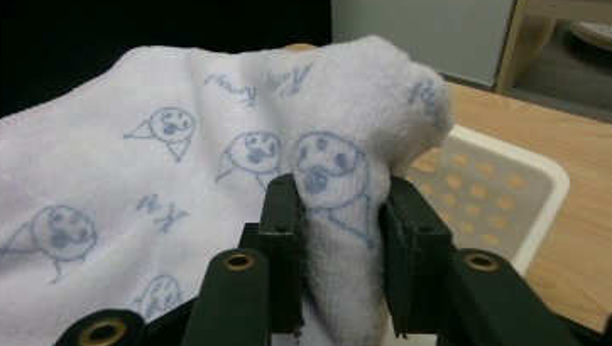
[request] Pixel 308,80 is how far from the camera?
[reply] Around 10.2 cm.
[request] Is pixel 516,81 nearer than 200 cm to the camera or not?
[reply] Yes.
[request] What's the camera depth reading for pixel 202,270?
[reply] Around 9.4 cm.
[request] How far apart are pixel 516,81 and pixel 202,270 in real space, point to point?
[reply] Around 158.1 cm.
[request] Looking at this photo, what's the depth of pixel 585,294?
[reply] Around 20.8 cm.
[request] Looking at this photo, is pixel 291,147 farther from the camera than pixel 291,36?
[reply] No.
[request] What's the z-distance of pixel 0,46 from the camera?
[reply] Around 73.7 cm.
